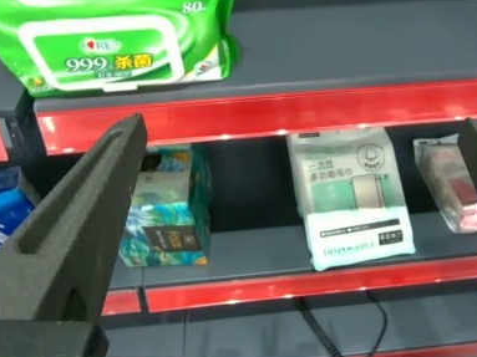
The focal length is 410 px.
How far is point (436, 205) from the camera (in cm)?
77.0
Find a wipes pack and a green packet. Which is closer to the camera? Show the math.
Wipes pack: pixel (348, 187), depth ≈ 68.8 cm
Green packet: pixel (105, 24), depth ≈ 30.5 cm
Depths: 30.5 < 68.8
Closer: green packet
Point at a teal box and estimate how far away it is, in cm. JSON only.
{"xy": [166, 235], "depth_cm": 62.2}
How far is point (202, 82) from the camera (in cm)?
37.7
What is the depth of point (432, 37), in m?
0.42
